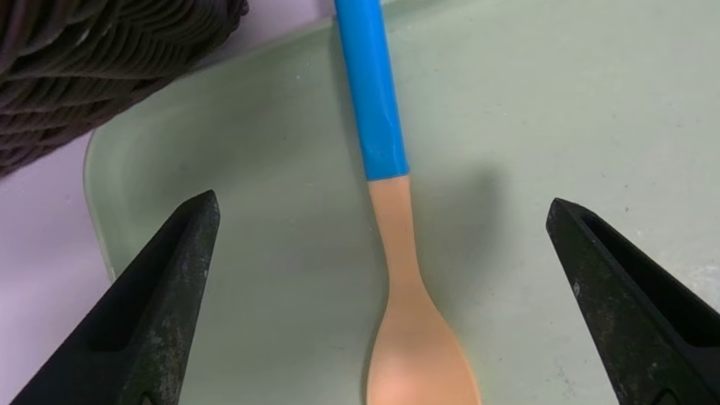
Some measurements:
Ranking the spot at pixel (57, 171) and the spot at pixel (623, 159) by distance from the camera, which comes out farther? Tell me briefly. That would be the spot at pixel (57, 171).
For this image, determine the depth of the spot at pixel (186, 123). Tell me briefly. It's 182 millimetres away.
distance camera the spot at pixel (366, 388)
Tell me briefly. Around 174 millimetres.
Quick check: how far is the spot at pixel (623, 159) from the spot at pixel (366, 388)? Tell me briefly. It's about 121 millimetres.
